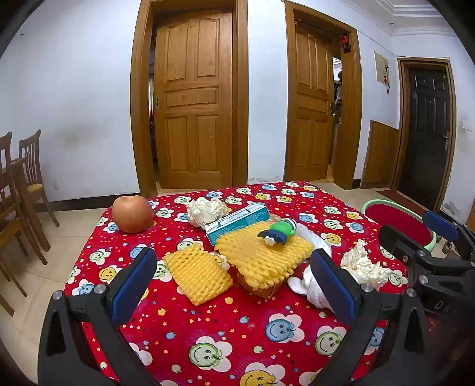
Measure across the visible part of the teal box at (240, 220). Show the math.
Actual size ~ 8.9 cm
Endpoints: (207, 236), (266, 208)
Apparent size = sqrt((266 - 207)**2 + (236 - 208)**2) = 65 px
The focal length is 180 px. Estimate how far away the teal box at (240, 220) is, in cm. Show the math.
Depth = focal length * actual size / apparent size = 180 * 8.9 / 65 = 24.6 cm
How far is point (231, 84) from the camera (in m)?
1.443
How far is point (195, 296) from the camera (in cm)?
15.8
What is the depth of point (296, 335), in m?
0.128
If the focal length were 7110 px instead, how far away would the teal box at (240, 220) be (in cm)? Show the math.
Depth = focal length * actual size / apparent size = 7110 * 8.9 / 65 = 973.5 cm
